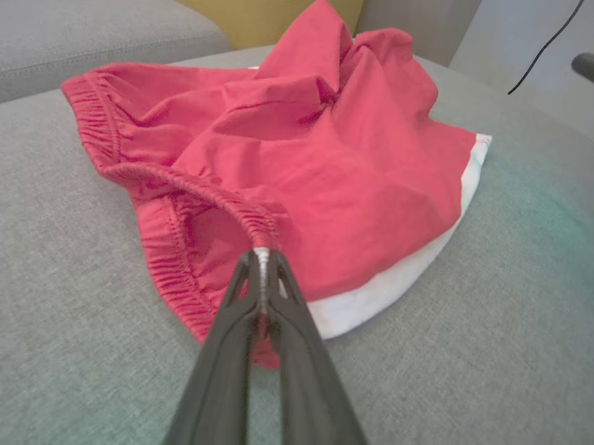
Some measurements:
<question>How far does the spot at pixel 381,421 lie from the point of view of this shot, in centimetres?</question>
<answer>Its depth is about 11.3 centimetres.</answer>
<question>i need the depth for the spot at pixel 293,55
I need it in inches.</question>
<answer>Looks like 8.8 inches.</answer>
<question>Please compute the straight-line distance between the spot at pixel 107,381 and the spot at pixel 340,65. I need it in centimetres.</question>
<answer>They're about 24.3 centimetres apart.</answer>
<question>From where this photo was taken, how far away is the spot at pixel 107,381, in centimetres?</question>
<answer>It's roughly 9.5 centimetres from the lens.</answer>
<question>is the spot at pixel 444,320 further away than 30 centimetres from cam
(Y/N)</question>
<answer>N</answer>
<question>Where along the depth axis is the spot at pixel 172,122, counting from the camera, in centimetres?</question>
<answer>Looks like 17.7 centimetres.</answer>
